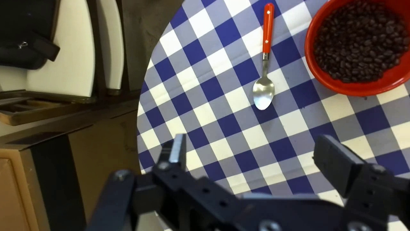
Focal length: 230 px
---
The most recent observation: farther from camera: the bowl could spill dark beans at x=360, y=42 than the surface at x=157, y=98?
No
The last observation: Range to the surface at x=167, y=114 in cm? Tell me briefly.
56.2 cm from the camera.
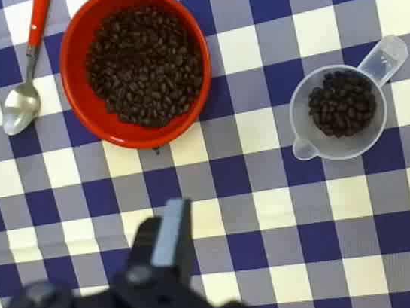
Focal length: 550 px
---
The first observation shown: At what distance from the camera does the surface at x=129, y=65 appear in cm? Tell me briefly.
Somewhere near 144.1 cm.
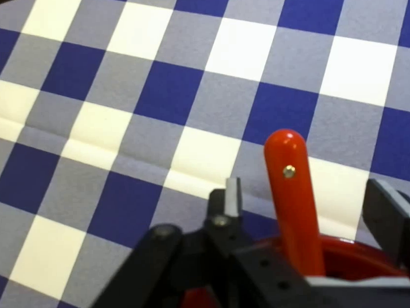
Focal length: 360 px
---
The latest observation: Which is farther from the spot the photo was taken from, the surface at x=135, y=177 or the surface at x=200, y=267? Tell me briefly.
The surface at x=135, y=177, I'd say.
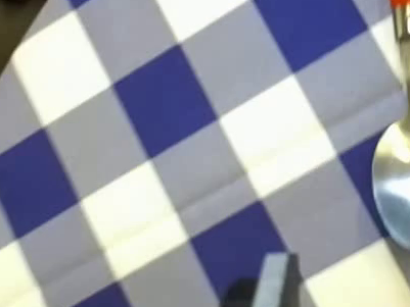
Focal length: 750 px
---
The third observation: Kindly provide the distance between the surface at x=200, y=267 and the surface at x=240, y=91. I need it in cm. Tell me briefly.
Around 15.6 cm, point to point.
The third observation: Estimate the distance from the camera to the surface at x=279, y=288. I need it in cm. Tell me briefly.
Somewhere near 8.4 cm.
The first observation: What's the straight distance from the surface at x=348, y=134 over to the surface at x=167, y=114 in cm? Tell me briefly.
approx 37.8 cm
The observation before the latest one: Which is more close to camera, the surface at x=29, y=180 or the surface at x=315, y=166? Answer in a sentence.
The closer one is the surface at x=315, y=166.
